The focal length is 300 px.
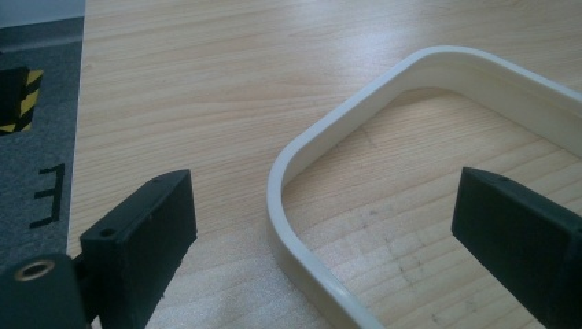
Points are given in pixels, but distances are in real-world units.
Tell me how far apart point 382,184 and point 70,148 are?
1.052 metres

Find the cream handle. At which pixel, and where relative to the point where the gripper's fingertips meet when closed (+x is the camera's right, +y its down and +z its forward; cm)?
[279, 211], offset (-1.4, 1.1, 0.5)

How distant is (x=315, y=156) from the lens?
170 mm

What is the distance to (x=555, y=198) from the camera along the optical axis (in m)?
0.162

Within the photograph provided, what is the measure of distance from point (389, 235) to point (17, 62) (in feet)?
5.069

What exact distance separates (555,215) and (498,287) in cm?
9.1

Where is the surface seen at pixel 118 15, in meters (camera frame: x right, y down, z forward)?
(-0.152, -0.131, 0.260)

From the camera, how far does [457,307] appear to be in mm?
129

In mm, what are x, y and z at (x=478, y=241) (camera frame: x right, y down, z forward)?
(55, 23, 87)

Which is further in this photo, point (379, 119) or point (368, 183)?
point (379, 119)

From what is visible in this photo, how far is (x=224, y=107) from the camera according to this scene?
0.649 ft

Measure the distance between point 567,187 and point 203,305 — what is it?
0.203 metres

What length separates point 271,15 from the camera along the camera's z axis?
0.264m

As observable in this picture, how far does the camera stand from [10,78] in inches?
42.70

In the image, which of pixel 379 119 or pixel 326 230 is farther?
pixel 379 119

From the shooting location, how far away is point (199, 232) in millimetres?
148

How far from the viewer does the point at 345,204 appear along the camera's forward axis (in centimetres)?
15.8

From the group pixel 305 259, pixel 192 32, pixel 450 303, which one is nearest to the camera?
pixel 305 259
